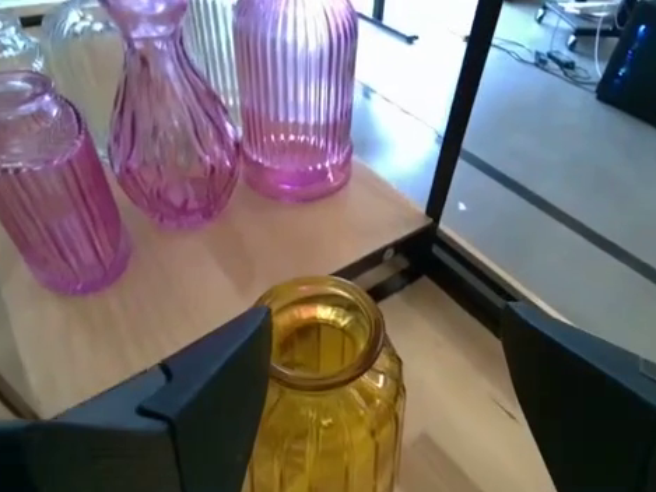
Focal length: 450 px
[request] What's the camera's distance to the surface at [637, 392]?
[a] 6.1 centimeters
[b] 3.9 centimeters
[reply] a
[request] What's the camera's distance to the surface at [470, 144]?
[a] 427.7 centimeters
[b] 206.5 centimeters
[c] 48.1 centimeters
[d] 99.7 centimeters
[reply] b
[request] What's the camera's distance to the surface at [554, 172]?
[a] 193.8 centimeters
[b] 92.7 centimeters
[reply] a
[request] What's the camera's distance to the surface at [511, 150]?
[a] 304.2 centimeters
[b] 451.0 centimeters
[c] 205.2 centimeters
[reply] c
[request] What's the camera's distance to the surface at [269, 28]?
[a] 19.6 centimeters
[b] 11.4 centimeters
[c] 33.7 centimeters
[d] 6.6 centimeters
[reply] a
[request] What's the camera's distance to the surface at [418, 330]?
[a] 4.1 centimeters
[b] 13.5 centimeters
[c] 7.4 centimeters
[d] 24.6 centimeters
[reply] d
